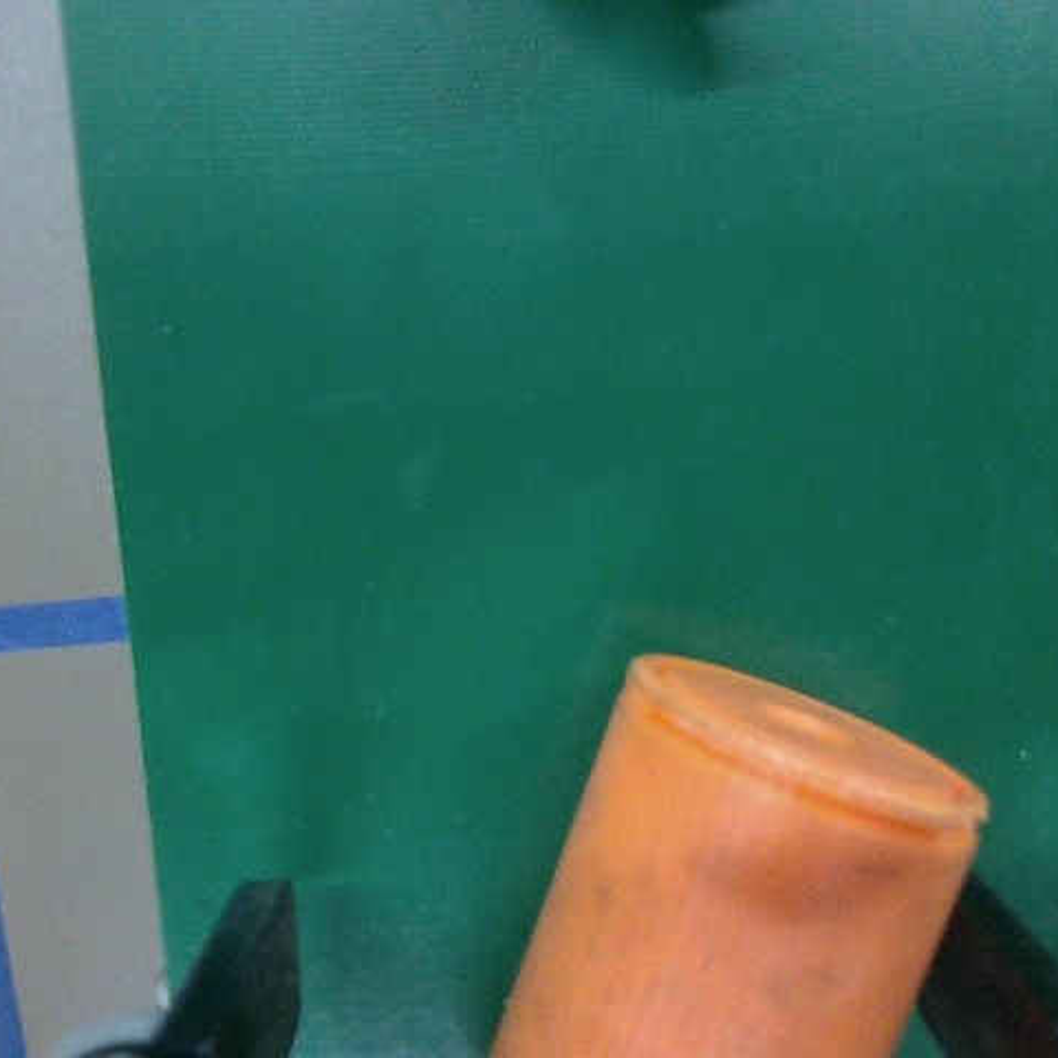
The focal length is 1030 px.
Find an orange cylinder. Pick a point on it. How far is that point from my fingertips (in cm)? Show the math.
Where the fingertips would meet: pixel (600, 898), depth ≈ 16.0 cm
Orange cylinder: pixel (768, 858), depth ≈ 11.9 cm
Forward = object depth − fingertip depth = 11.9 − 16.0 = -4.1 cm
Right of the fingertips ≈ 1.6 cm
Down from the fingertips ≈ -1.9 cm
Total distance = √(forward² + right² + down²) = √((-4.1)² + 1.6² + (-1.9)²) = 4.8 cm
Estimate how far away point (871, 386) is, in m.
0.142
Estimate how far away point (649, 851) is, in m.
0.127
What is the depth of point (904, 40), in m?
0.137
